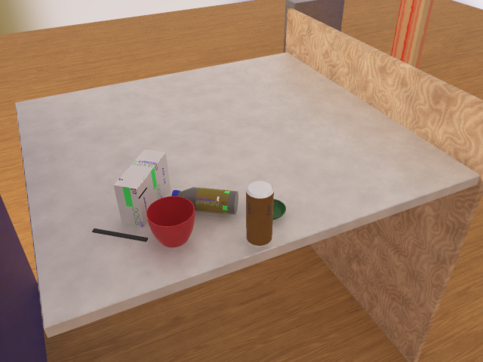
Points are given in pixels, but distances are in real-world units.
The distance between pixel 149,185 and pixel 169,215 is 8 cm.
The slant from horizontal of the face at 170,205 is 83°.
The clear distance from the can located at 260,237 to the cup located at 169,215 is 10 cm.
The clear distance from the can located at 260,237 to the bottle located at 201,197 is 6 cm.
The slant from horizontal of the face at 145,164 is 0°.
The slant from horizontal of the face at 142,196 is 89°.
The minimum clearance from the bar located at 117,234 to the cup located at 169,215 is 2 cm.
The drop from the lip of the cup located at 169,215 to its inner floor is 7 cm.
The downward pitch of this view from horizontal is 36°.
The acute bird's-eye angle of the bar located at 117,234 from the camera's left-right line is 14°.
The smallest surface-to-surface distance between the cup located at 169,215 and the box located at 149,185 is 3 cm.
